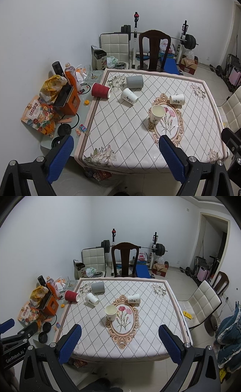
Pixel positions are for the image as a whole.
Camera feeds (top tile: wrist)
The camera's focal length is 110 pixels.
**The bottle at (70,74) or pixel (43,171): which one is nearer the camera? Use a full sentence.**
Of the bottle at (70,74) and pixel (43,171), nearest the camera position is pixel (43,171).

**0.5 meters: is the red ribbed cup at (100,90) farther than that from the camera? Write 1 for yes and 0 for no.**
1

**Would the orange box at (68,100) be more than 0.2 meters from the camera in this shot? Write 1 for yes and 0 for no.**
1

**Give me the range from the camera to pixel (161,128). Use a full sentence.**
As far as I can tell, pixel (161,128) is 0.56 meters from the camera.

**I'd like the distance from the camera to the white paper cup at (157,113). Use a full sentence.**
From the lens, the white paper cup at (157,113) is about 0.54 meters away.

